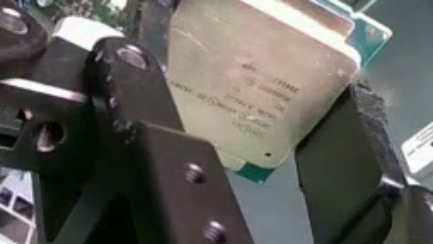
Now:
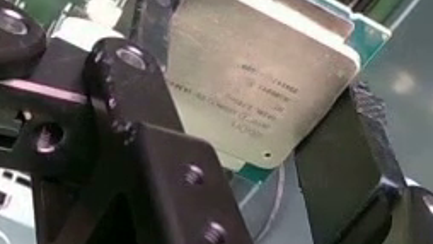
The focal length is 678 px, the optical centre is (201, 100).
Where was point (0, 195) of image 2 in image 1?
out of view
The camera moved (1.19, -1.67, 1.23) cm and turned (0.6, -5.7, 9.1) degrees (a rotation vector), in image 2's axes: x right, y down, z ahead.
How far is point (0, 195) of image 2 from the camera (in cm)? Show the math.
Same point in image 1: out of view, so can't triangulate
Depth ≈ 25.6 cm
